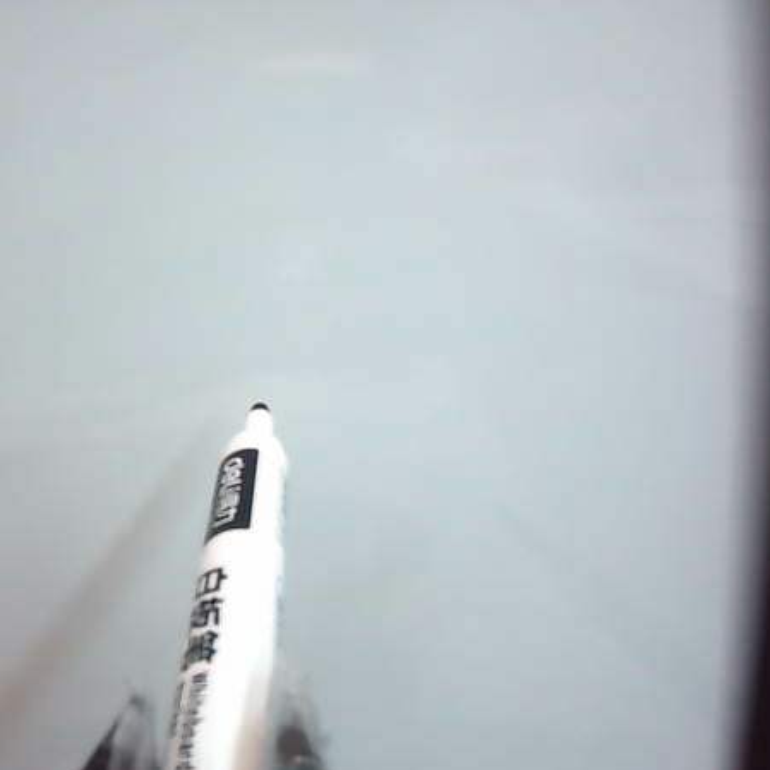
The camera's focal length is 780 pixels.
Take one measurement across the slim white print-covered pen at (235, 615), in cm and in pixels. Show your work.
Real span ≈ 1.3 cm
Edges: (192, 609), (277, 622)
Span in the image = √((277 − 192)² + (622 − 609)²) = 86 px
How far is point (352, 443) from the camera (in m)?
0.276
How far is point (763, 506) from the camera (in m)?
0.270
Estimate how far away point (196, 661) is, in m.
0.109
